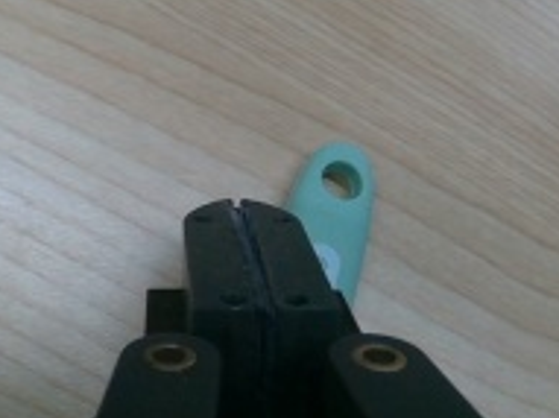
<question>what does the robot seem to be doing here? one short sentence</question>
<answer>It seems to be reaching for the handle-like item with a hole in its end.</answer>
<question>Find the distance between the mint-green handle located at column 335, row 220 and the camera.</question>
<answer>12.5 centimeters</answer>
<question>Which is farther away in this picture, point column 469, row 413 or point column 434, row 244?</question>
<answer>point column 434, row 244</answer>
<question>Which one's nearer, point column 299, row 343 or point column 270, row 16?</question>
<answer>point column 299, row 343</answer>
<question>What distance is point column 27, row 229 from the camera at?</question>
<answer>10.9 centimeters</answer>
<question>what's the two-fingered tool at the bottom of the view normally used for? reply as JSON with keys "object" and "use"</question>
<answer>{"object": "gripper", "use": "grasping and holding objects"}</answer>
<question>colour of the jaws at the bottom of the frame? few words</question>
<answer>black</answer>
